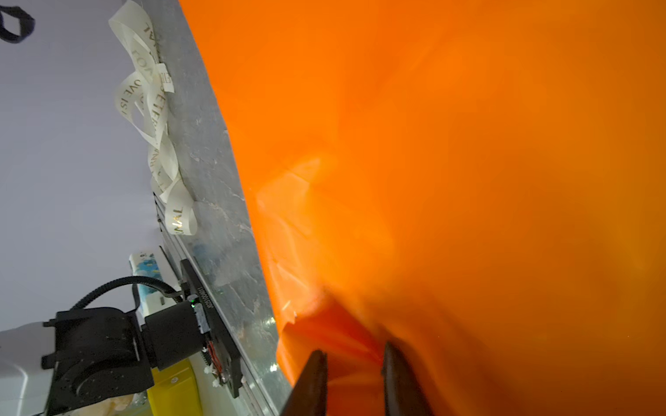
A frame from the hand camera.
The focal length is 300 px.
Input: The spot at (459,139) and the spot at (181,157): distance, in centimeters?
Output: About 34.3 cm, straight-line.
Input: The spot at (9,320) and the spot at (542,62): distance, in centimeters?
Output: About 83.2 cm, straight-line.
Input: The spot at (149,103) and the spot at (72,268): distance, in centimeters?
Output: About 44.8 cm, straight-line.
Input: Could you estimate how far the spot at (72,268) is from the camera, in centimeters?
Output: Its depth is about 59.6 cm.
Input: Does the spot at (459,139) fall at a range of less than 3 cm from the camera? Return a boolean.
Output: false
